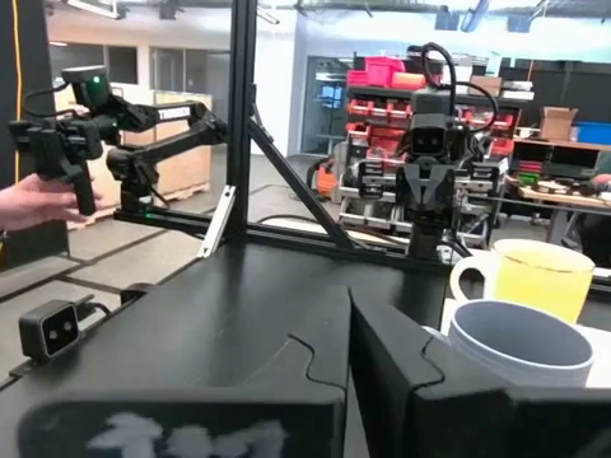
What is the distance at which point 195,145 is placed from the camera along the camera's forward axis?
2.908 ft

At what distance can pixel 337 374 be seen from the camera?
61mm

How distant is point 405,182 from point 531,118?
4211mm

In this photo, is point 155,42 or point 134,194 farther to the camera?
point 155,42

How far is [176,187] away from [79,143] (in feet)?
11.363

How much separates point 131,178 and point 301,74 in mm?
4579

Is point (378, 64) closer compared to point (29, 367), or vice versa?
point (29, 367)

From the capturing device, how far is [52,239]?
105.43 inches

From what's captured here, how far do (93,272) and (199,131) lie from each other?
2149 millimetres

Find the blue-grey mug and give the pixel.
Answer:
(519, 350)

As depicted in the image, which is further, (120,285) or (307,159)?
(307,159)

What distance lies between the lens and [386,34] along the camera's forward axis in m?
4.746

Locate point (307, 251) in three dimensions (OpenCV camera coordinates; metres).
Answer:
(0.004, 0.042, 0.784)

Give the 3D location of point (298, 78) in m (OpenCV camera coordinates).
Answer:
(-0.086, -1.853, 5.058)

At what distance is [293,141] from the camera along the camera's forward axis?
5101 mm

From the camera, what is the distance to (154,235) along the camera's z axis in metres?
3.419

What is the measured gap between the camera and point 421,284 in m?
0.672

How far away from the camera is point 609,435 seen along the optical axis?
1.35 inches
